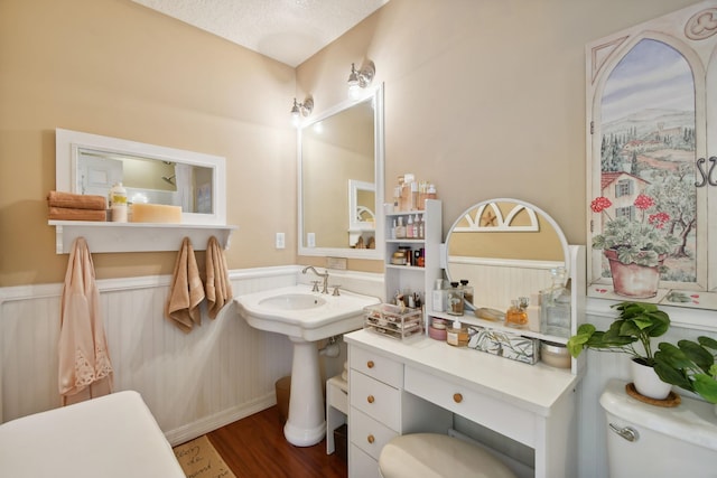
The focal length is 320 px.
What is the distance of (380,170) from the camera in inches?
79.0

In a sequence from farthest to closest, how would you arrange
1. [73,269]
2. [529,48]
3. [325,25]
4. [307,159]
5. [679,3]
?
[307,159]
[325,25]
[73,269]
[529,48]
[679,3]

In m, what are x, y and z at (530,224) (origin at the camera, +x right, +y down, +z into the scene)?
(0.74, -0.06, 1.36)

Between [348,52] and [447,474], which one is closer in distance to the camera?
[447,474]

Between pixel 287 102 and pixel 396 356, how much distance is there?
2.18 meters

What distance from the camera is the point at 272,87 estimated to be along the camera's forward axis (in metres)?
2.50

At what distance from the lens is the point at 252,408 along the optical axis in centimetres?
234

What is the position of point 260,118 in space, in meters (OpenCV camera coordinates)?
(-0.75, -0.93, 2.42)

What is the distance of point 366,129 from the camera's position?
2.10 meters

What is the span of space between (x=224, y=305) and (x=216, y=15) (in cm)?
188

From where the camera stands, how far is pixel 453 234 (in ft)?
5.25

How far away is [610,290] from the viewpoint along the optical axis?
3.85ft

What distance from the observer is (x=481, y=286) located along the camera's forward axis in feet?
4.95

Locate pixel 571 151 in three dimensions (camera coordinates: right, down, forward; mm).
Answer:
(852, -349, 1259)

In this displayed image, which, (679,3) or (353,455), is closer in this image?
(679,3)

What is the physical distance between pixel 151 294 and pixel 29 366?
0.60 meters

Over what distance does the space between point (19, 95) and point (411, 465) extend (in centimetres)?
245

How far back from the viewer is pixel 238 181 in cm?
230

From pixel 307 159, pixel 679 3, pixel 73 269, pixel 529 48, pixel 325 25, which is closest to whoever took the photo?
pixel 679 3

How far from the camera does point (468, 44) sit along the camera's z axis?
5.18 ft

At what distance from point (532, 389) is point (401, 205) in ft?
3.35

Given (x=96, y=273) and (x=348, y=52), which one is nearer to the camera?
(x=96, y=273)

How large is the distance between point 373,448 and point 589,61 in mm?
1841
